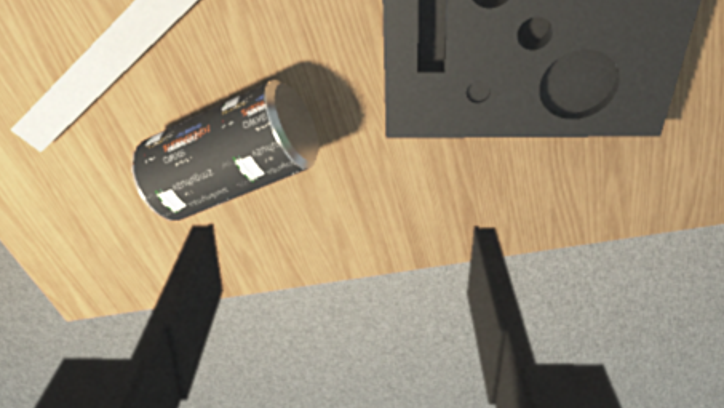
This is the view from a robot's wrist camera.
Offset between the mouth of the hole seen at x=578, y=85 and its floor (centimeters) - 0.9 cm
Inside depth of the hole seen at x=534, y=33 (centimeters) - 1.3 cm
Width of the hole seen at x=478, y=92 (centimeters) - 1.7 cm
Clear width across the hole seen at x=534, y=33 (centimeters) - 2.3 cm
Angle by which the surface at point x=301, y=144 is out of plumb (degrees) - 1°
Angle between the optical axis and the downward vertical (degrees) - 39°
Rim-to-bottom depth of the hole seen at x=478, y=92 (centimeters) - 0.3 cm
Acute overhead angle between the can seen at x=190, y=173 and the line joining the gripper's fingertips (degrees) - 27°
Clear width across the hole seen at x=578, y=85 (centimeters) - 5.2 cm
